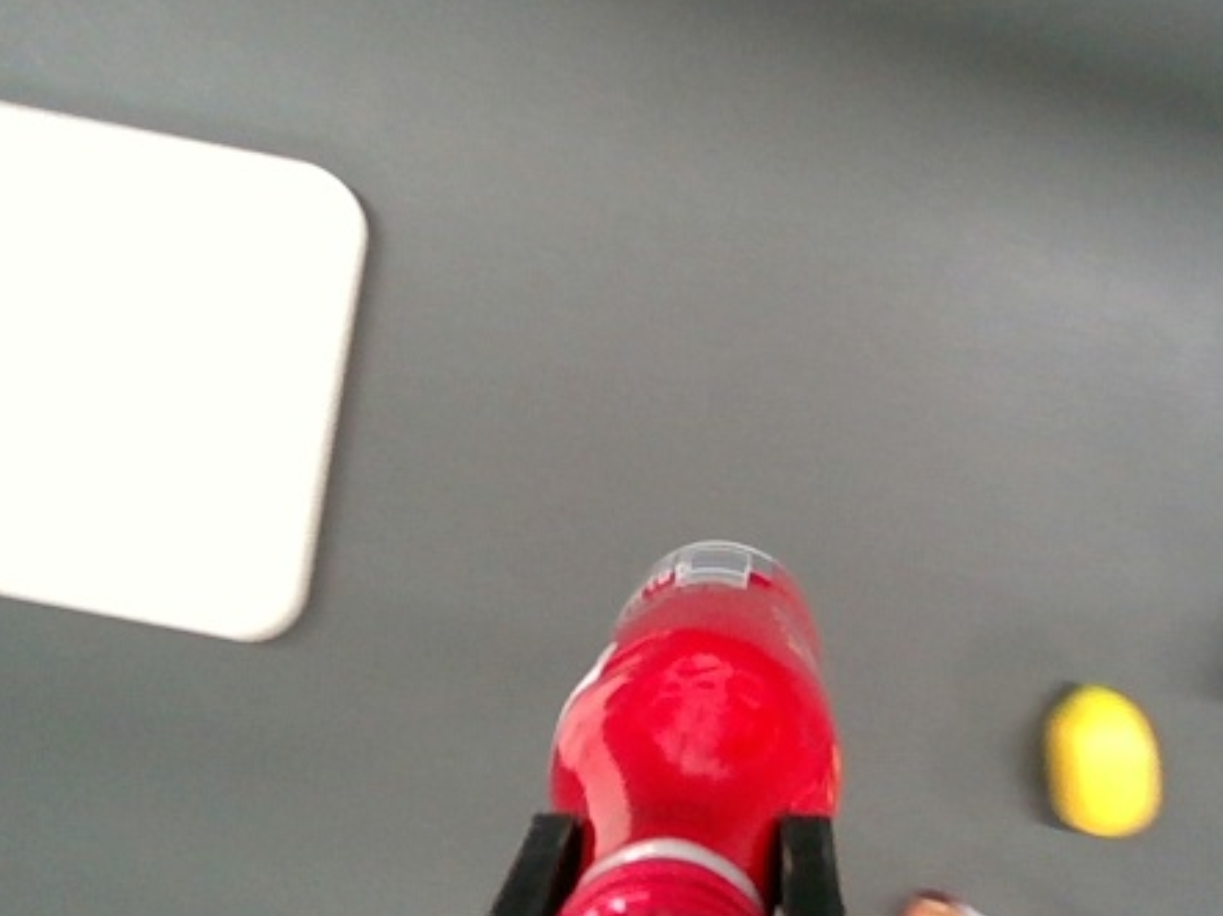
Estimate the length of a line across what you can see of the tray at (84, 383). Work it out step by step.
True span ≈ 25.9 cm
Edge pixels: (22, 598), (111, 125)
Span in pixels = √((111 − 22)² + (598 − 125)²) = 481 px
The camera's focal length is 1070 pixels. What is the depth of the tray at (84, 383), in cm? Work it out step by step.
Distance from the camera = focal length × true span / span in pixels = 1070 × 25.9 / 481 = 57.6 cm
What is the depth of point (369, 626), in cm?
58.3
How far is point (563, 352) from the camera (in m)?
0.577
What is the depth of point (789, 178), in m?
0.573
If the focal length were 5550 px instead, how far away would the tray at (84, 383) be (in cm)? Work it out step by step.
Distance from the camera = focal length × true span / span in pixels = 5550 × 25.9 / 481 = 298.8 cm
